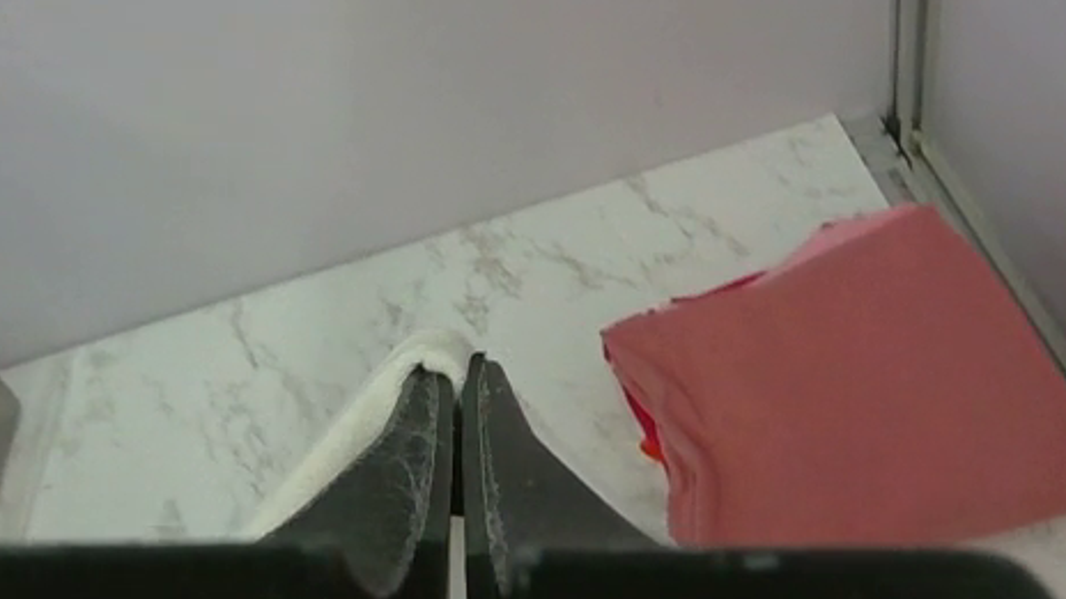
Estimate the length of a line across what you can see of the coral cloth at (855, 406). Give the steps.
Physical size ≈ 23.8 cm
Opposite edges: (670, 474), (1036, 340)
Size in pixels = √((1036 − 670)² + (474 − 340)²) = 390 px
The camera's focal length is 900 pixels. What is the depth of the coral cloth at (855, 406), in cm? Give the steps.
Distance = focal length × physical size ÷ size in pixels = 900 × 23.8 ÷ 390 = 54.9 cm
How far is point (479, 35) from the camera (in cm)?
73.9
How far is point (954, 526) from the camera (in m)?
0.51
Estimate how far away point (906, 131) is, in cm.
82.4
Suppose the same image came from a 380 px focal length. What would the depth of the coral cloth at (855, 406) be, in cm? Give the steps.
Distance = focal length × physical size ÷ size in pixels = 380 × 23.8 ÷ 390 = 23.2 cm
